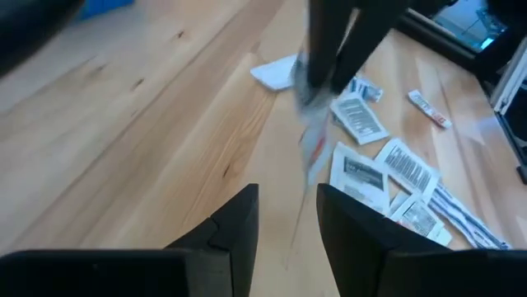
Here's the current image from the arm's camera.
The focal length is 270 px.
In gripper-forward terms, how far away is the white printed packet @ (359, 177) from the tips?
10 cm
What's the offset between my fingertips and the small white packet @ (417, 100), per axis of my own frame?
19 cm to the right, 0 cm up, 25 cm forward
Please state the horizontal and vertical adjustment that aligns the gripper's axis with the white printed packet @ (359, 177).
7 cm to the right, 4 cm down
